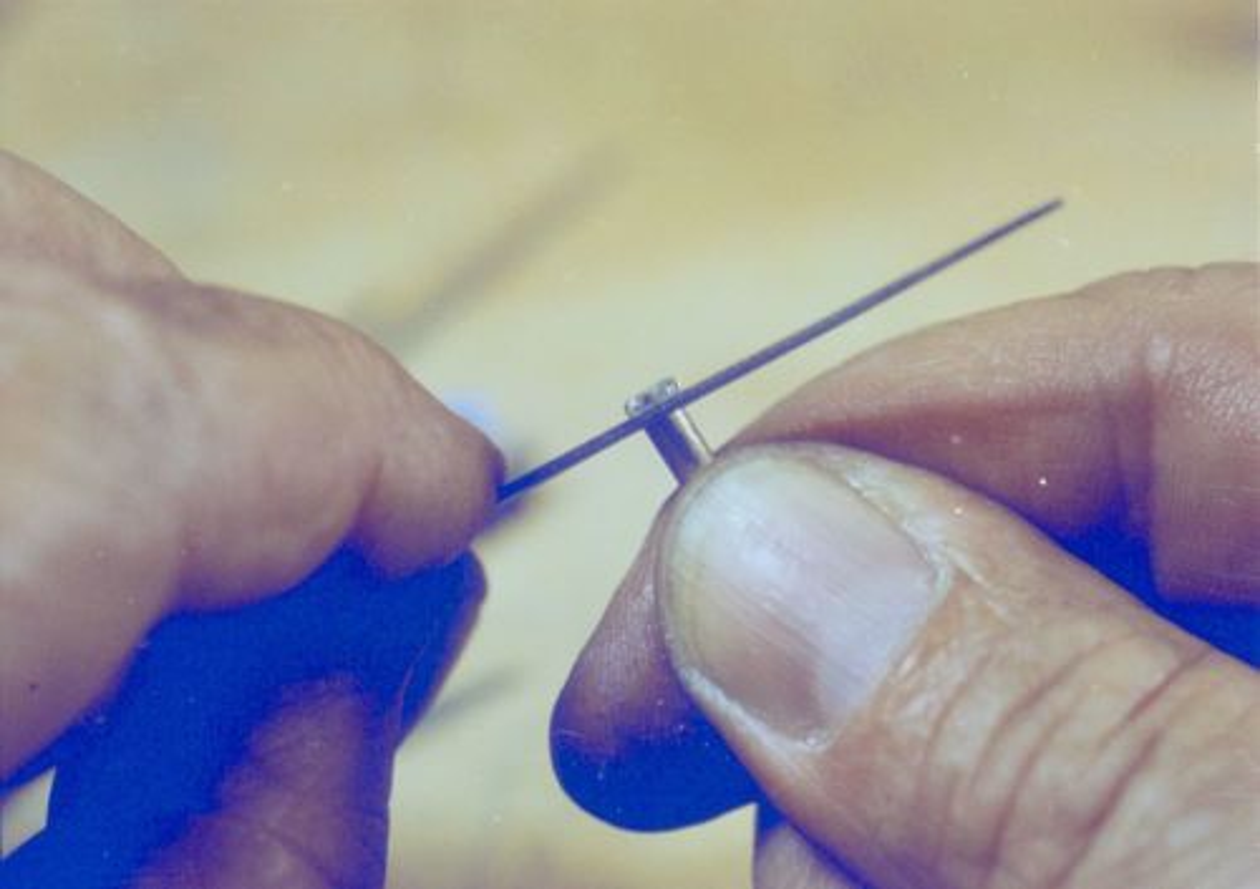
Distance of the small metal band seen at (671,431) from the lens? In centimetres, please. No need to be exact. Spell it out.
Thirteen centimetres
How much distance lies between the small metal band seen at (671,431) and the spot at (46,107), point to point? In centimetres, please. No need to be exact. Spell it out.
Six centimetres
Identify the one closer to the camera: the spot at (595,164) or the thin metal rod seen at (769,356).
The thin metal rod seen at (769,356)
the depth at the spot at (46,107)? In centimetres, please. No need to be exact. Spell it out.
Sixteen centimetres
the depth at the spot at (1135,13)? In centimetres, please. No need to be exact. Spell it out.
Sixteen centimetres
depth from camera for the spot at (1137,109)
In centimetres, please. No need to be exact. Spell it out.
Sixteen centimetres
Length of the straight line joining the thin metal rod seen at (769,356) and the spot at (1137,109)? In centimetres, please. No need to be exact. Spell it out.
Five centimetres
